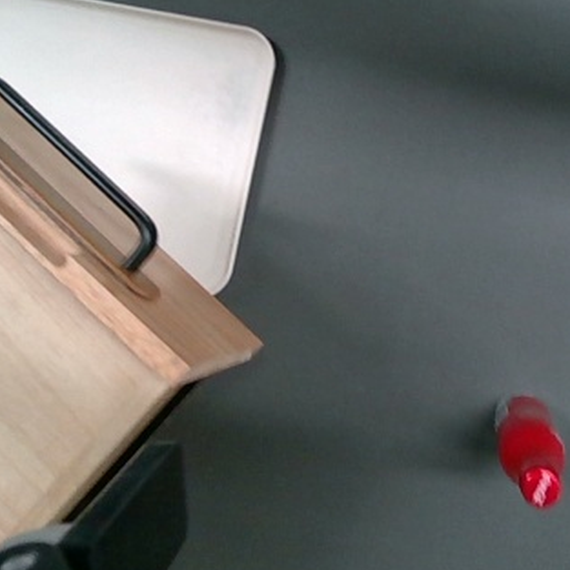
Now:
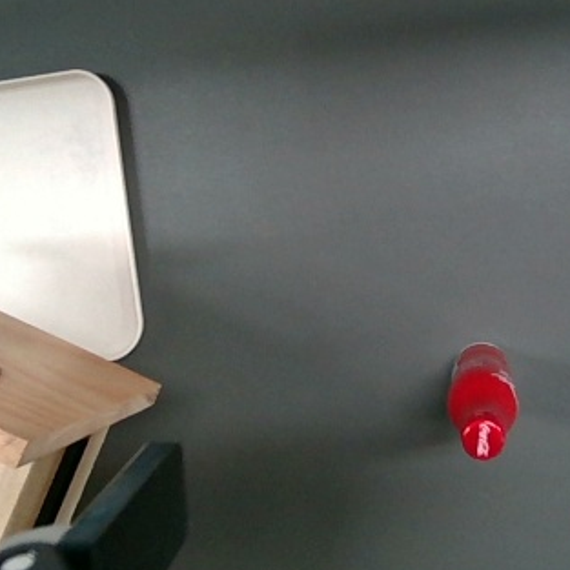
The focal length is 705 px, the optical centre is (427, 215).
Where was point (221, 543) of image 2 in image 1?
[230, 496]
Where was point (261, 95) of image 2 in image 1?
[407, 107]
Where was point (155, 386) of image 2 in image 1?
[258, 343]
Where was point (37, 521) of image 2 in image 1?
[140, 432]
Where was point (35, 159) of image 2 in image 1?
[183, 94]
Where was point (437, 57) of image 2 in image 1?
out of view
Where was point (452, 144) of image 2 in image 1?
[563, 210]
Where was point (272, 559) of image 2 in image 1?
[272, 527]
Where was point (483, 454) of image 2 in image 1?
[538, 502]
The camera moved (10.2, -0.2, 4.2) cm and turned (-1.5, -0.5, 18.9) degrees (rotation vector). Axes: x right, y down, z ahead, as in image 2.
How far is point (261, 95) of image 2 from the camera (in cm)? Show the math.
In image 1: (407, 107)
Lens distortion: small
Corrected for the turn = (407, 107) rotated by (1.5, 0.5, -18.9) degrees = (376, 100)
Parallax in x = 376 - 261 = 115 px
Pixels from centre = 376 - 427 = -51 px
Depth = (focal length · move right - pixels from centre · move ahead) / parallax = (705 · 10.2 - (-51) · 4.2) / 115 = (7191 - (-214.2)) / 115 = 7405.2 / 115 = 64.4 cm
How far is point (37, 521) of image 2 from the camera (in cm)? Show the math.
In image 1: (140, 432)
Lens distortion: too large to triangulate
Estimated depth ≈ 40.3 cm
